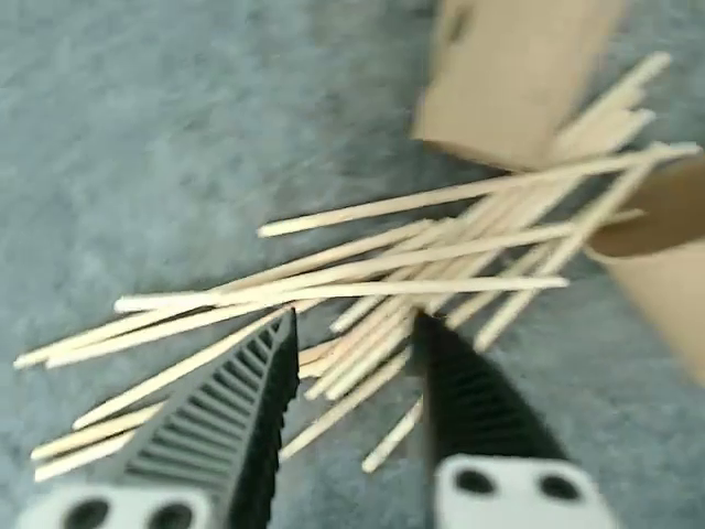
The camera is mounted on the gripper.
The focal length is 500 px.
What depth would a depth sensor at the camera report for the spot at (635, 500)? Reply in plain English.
Maybe 251 millimetres.

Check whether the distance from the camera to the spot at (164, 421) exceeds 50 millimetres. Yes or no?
yes

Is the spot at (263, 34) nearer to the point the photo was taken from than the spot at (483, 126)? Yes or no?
no

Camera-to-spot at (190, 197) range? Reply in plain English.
207 millimetres or so.

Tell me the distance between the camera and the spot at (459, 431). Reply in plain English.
Its depth is about 90 millimetres.

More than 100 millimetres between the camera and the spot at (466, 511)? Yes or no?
no

